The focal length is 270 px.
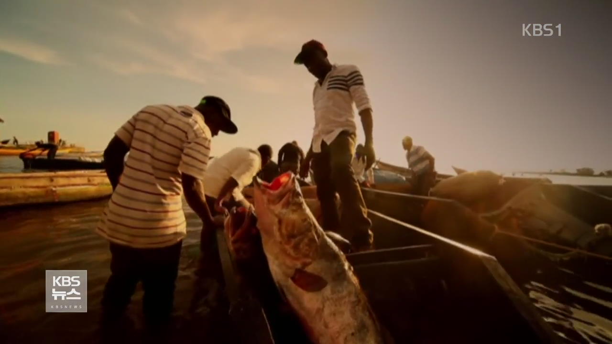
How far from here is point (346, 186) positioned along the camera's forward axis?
325cm

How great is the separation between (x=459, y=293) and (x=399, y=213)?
3.72 metres

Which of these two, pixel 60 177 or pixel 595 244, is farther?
pixel 60 177

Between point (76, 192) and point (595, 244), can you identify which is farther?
point (76, 192)

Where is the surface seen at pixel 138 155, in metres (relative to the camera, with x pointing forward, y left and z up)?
(2.23, 1.39, 0.14)

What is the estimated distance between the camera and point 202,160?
234cm

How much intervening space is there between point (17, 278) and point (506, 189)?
32.0 ft

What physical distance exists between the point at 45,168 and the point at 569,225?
2897cm

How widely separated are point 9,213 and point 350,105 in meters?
11.1

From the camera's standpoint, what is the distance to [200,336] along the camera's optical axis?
2.85m

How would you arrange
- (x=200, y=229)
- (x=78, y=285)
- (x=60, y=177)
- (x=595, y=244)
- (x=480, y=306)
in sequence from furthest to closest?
1. (x=60, y=177)
2. (x=200, y=229)
3. (x=595, y=244)
4. (x=78, y=285)
5. (x=480, y=306)

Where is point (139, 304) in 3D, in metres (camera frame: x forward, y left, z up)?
(3.45, 2.13, -1.69)

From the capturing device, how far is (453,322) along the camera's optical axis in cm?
230

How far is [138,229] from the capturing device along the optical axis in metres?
2.16

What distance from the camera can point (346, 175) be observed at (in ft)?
10.7

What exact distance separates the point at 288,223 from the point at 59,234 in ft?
24.7

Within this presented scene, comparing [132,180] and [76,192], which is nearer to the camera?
[132,180]

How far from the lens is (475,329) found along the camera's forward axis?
2.16 metres

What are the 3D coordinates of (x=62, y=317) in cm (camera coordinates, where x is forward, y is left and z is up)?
(313, 284, -170)

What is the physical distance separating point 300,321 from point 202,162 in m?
1.49

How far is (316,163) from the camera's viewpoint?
12.6 feet

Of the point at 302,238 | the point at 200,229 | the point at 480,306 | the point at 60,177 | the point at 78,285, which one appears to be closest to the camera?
the point at 302,238

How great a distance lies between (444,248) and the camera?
2.43 meters
